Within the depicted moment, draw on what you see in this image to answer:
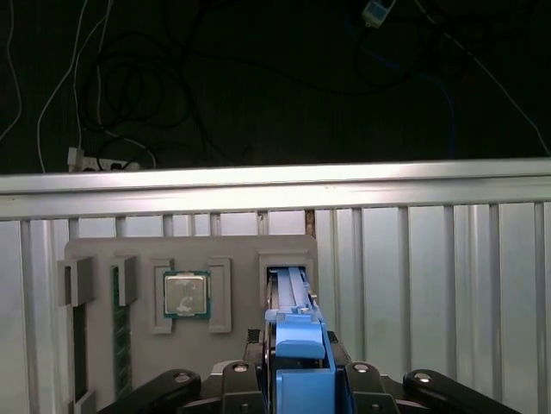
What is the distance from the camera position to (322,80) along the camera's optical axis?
1112 mm

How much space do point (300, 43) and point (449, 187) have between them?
3.191 ft

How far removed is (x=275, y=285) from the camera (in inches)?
8.51

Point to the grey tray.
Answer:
[238,250]

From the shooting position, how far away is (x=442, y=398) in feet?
0.311

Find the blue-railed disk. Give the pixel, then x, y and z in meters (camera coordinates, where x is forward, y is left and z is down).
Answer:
(292, 289), at (0.190, -0.009, 0.043)

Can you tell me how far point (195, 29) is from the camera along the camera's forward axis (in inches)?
43.27

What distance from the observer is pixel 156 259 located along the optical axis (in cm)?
27.3

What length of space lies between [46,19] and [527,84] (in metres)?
1.611

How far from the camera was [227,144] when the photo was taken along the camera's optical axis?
1111 millimetres

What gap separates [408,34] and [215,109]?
68.3 cm

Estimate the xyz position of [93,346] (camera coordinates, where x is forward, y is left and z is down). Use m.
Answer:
(0.278, 0.150, 0.111)

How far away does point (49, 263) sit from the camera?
0.285 m

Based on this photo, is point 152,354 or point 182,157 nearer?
point 152,354

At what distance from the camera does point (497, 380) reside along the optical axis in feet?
0.970

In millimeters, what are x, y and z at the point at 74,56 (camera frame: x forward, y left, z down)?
(1108, 662, -509)

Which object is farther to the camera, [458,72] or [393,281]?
[458,72]

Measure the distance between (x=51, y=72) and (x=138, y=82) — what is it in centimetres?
29.3
